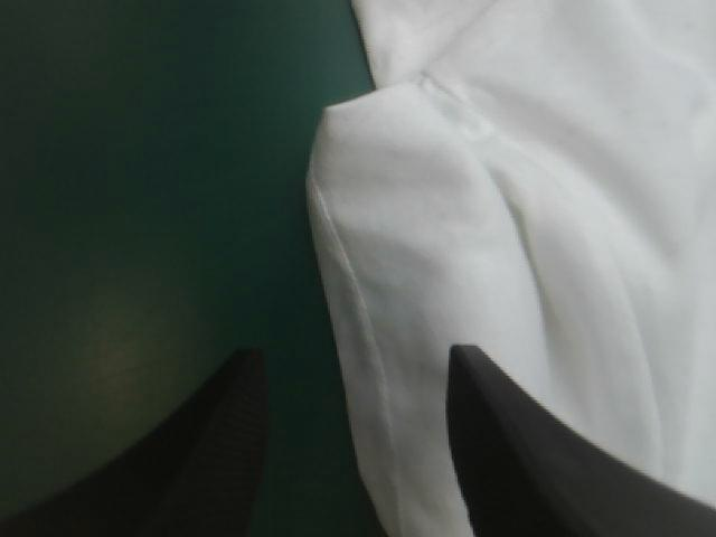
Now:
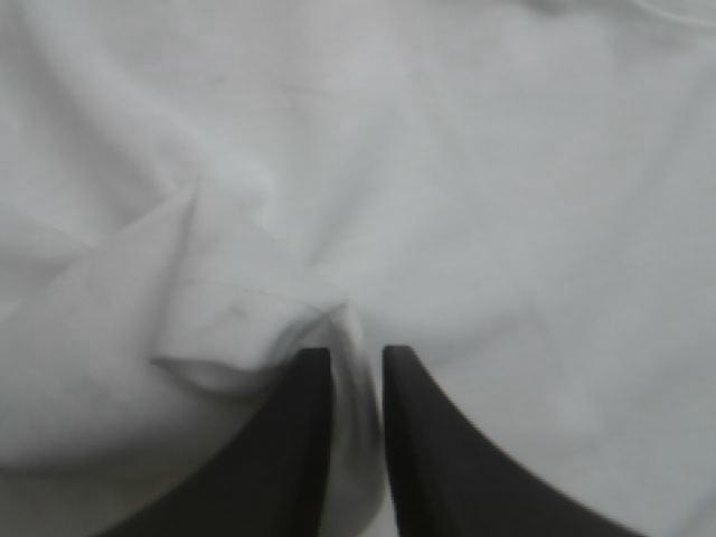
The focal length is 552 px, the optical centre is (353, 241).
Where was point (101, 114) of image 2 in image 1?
[616, 36]
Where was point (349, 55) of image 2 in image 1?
out of view
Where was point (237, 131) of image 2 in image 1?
[697, 67]
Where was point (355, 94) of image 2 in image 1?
out of view
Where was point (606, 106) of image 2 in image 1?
out of view
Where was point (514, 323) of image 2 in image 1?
out of view
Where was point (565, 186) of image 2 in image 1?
out of view
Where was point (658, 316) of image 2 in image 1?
out of view
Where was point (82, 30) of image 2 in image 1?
out of view
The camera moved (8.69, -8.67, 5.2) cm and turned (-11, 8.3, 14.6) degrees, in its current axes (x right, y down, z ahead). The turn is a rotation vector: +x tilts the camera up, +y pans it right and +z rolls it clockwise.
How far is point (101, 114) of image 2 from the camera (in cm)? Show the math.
Match in image 1: (616, 36)
Lens distortion: small
Corrected for the turn = (616, 36) rotated by (11, -8.3, -14.6) degrees = (471, -135)
Disparity in x = 471 - 101 = 370 px
Pixels from centre = 471 - 353 = 118 px
Depth = (focal length · move right - pixels from centre · move ahead) / disparity = (552 · 8.69 - 118 · 5.2) / 370 = (4796.88 - 613.6) / 370 = 4183.28 / 370 = 11.3 cm
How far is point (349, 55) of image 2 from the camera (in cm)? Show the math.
Match in image 1: out of view, so can't triangulate
Estimated depth ≈ 12.3 cm
